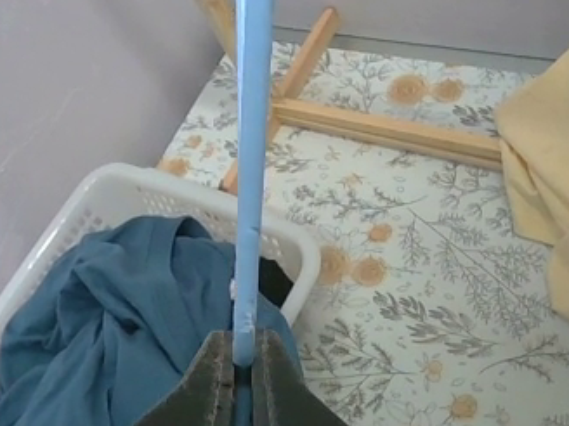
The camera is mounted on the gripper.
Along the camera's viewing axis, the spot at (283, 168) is 69 centimetres out.
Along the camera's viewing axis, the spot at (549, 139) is 54 centimetres out.
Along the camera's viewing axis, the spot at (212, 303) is 47 centimetres out.
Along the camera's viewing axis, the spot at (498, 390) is 51 centimetres out.
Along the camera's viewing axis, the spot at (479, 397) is 51 centimetres out.
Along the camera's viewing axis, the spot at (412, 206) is 62 centimetres out.
